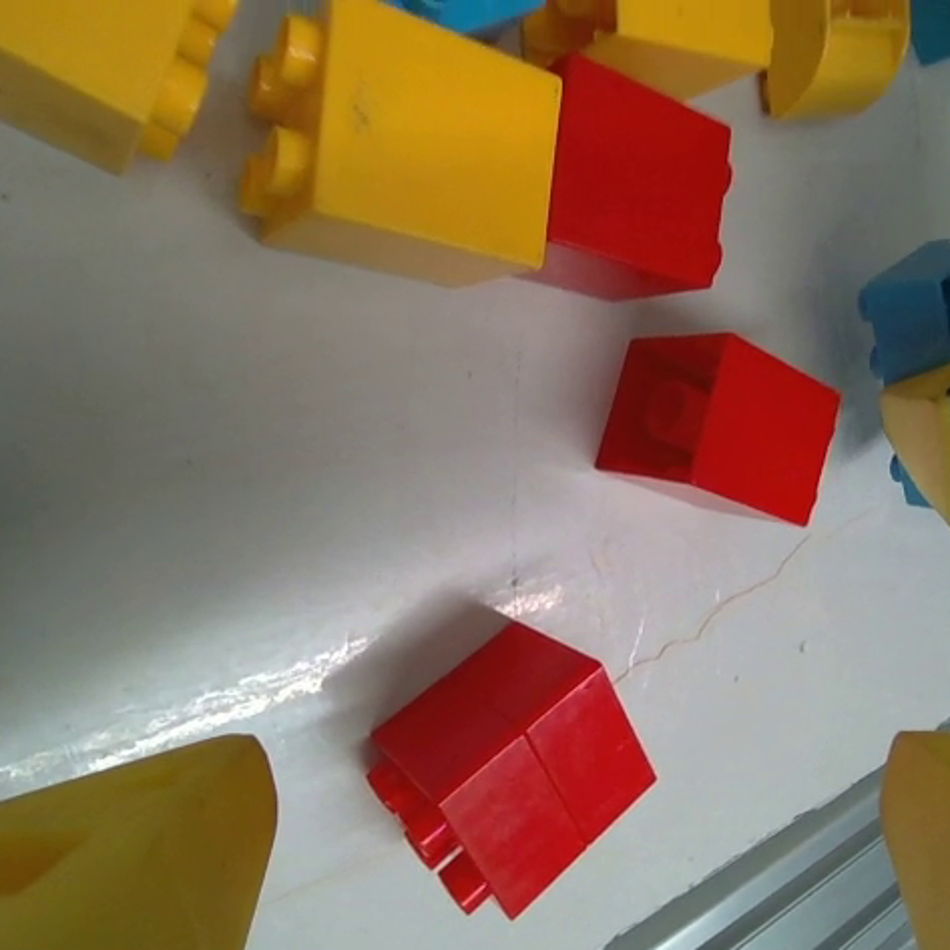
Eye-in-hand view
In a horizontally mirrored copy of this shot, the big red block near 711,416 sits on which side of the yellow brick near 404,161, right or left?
left
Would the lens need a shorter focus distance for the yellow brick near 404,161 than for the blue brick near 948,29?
yes
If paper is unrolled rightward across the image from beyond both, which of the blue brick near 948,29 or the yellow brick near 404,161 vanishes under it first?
the yellow brick
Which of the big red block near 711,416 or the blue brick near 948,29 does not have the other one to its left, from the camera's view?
the big red block
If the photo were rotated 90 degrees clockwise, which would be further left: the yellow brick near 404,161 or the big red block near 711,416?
the big red block
